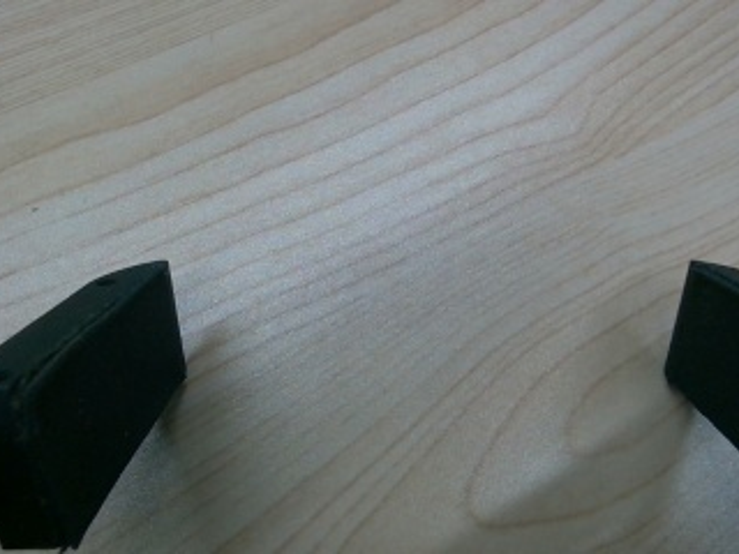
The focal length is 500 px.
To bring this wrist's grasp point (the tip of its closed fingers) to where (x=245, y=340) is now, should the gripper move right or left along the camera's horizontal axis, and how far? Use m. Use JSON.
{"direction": "left", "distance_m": 0.038}

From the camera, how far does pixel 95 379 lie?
6.2 centimetres

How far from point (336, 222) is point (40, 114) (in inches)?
3.11

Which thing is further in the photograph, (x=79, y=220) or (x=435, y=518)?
(x=79, y=220)

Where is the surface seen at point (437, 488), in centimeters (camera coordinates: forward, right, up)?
(9.0, 1.2, -3.8)

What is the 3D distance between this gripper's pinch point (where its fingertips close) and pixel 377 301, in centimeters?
1.4

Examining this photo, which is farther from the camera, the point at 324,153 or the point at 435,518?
the point at 324,153

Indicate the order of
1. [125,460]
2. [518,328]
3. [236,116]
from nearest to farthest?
[125,460]
[518,328]
[236,116]

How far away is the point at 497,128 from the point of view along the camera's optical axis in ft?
0.394

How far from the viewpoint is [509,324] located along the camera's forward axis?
0.332ft

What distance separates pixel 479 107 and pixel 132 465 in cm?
10.8

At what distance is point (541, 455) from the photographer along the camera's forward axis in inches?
3.60

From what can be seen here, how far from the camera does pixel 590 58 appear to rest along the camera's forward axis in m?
0.128

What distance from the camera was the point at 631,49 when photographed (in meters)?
0.129

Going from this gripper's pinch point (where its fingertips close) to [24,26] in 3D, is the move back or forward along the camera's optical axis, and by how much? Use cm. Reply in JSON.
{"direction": "forward", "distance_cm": 2.4}

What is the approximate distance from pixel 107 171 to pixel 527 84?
0.104m

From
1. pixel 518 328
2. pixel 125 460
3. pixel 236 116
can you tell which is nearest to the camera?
pixel 125 460

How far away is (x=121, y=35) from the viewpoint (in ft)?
0.438

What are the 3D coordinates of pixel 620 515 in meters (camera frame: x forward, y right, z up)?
(0.087, 0.045, -0.043)

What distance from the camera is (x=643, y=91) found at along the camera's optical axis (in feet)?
0.406

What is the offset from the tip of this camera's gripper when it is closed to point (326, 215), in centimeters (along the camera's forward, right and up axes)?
(0.0, -2.2, 1.6)

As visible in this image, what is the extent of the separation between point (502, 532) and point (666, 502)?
3.0 centimetres

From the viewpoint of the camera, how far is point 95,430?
0.204 ft

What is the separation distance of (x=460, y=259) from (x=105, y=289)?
0.067 meters

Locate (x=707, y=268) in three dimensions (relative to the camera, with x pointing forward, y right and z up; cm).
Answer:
(7.6, 5.3, 0.1)

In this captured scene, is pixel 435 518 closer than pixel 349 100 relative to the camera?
Yes

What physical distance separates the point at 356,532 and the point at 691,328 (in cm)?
6.5
